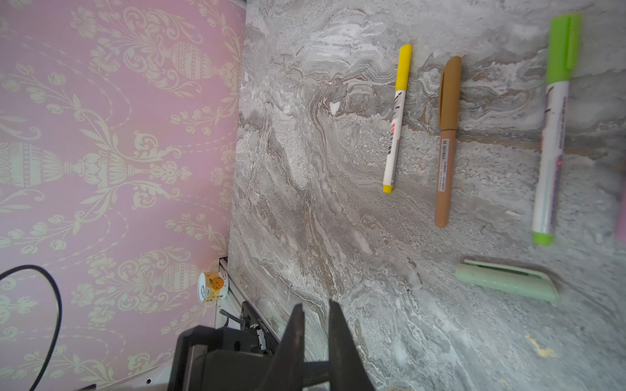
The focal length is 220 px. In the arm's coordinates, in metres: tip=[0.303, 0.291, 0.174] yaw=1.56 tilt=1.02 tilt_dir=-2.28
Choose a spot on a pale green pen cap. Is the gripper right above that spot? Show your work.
Pale green pen cap: at (506, 282)
Going straight down, the gripper lands at: (452, 263)
Gap right in the image ≈ 0.038 m
Gap up in the image ≈ -0.006 m
Image right, in the arm's axes = (cos(yaw), sin(yaw)) = (cos(1.56), sin(1.56)) = (0.011, 1.000)
Image up, in the arm's axes = (-sin(yaw), cos(yaw)) = (-1.000, 0.011)
Move = gap right * image right + gap up * image up = 0.038 * (0.011, 1.000) + (-0.006) * (-1.000, 0.011) = (0.006, 0.038) m
Target = tip + move = (0.303, 0.291) + (0.006, 0.038) = (0.309, 0.329) m
Length of the move = sqrt(0.006^2 + 0.038^2) = 0.038 m
Lined up (within 0.02 m)? 0.038 >= 0.02, so no
